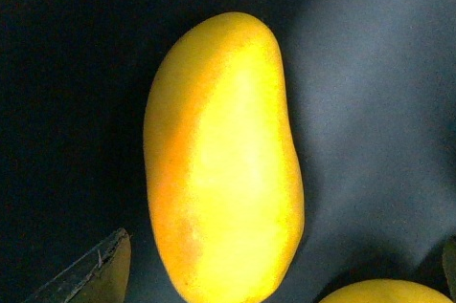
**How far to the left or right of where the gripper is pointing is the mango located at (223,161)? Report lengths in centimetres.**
left 1.9

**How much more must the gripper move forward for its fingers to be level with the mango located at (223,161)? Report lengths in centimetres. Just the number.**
4.2

